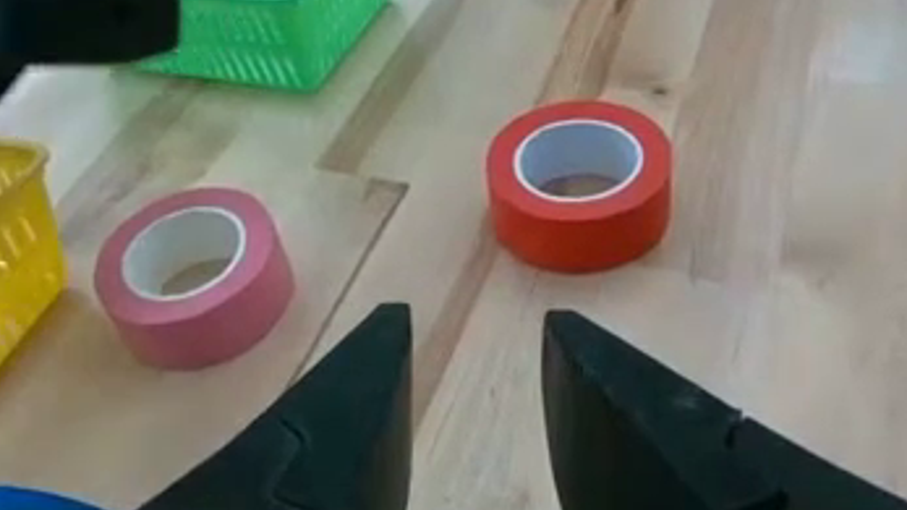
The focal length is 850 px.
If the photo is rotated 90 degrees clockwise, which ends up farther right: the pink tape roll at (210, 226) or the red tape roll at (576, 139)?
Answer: the red tape roll
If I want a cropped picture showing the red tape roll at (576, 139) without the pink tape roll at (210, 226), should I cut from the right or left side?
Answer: left
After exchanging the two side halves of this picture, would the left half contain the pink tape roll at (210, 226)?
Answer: no
